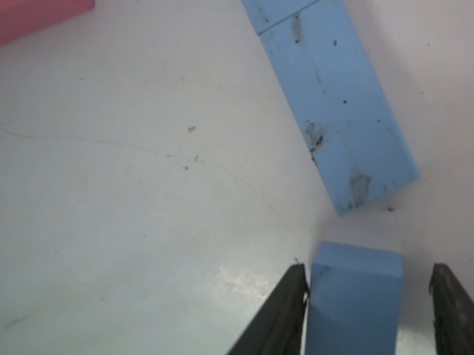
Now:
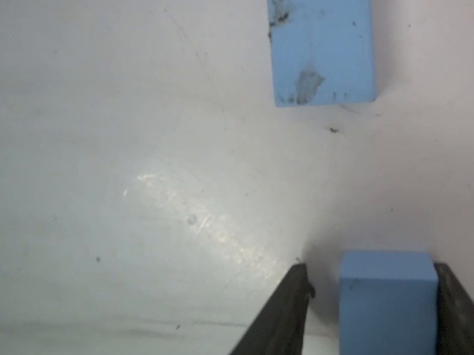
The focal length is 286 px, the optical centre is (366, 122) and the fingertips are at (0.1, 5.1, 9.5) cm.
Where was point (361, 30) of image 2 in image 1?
[387, 124]
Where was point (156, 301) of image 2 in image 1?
out of view
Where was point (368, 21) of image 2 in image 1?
[390, 112]
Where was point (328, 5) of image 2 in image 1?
[352, 115]
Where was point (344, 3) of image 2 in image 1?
[364, 107]
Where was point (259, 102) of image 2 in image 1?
[320, 212]
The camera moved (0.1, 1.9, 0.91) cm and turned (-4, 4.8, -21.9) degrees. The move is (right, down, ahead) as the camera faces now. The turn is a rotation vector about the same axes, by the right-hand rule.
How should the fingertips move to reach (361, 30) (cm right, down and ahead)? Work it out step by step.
In image 1: (387, 124)
Lens distortion: small, but non-square pixels can throw off triangulation
Depth by eye ~ 7.9 cm
Right of the camera ~ -0.1 cm
Down from the camera ~ -2.3 cm
Offset = (right, down, depth) - fingertips = (-0.1, -2.3, 7.9) - (0.1, 5.1, 9.5) = (-0.2, -7.4, -1.6) cm
Between the fingers? no
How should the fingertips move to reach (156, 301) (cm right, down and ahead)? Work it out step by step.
In image 1: out of view, so can't triangulate
Depth by eye ~ 9.9 cm
Right of the camera ~ -7.3 cm
Down from the camera ~ 5.8 cm
Offset = (right, down, depth) - fingertips = (-7.3, 5.8, 9.9) - (0.1, 5.1, 9.5) = (-7.4, 0.7, 0.4) cm
Between the fingers? no
